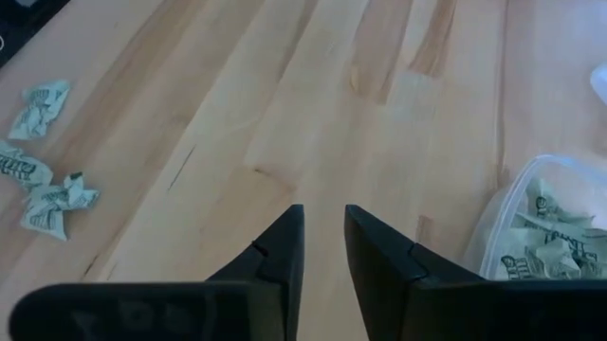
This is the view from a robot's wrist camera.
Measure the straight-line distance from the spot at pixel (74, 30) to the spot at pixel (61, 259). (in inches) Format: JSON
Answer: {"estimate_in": 7.0}
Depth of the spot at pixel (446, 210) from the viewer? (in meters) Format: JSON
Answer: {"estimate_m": 0.223}
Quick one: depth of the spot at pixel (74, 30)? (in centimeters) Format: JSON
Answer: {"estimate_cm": 24.0}
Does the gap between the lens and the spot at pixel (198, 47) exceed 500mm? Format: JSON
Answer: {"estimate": false}
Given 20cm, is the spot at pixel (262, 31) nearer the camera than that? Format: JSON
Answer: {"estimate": false}
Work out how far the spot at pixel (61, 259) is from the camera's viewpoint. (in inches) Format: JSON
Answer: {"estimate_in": 6.9}
